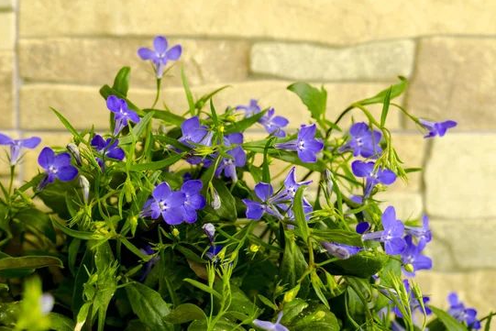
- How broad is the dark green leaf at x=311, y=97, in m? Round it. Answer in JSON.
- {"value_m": 0.01}
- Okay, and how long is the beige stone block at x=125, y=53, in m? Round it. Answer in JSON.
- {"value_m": 0.11}
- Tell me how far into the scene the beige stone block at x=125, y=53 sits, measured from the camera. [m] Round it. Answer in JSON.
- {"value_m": 0.41}
